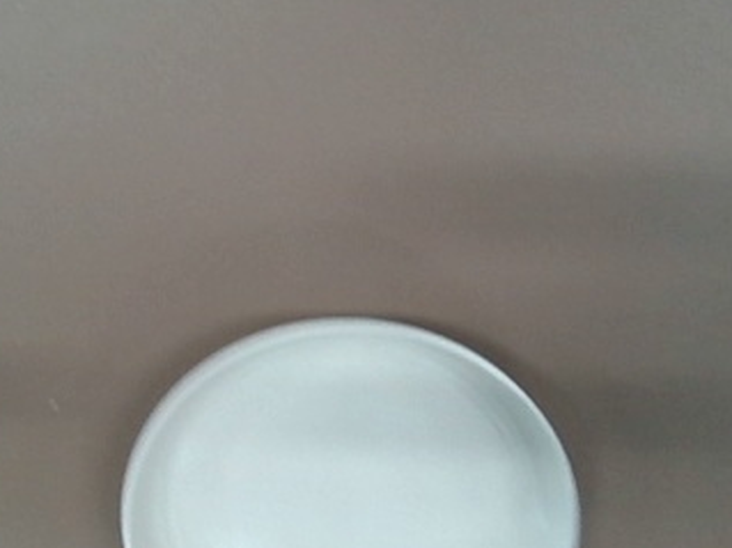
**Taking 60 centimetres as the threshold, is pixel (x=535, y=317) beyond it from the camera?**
No.

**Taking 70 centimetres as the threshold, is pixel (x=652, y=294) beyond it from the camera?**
No.

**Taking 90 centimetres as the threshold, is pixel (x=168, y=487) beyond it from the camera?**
No.

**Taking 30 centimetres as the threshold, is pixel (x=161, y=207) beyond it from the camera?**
Yes.

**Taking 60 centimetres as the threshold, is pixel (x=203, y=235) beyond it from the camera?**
No.

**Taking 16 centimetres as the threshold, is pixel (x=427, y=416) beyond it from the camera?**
Yes.

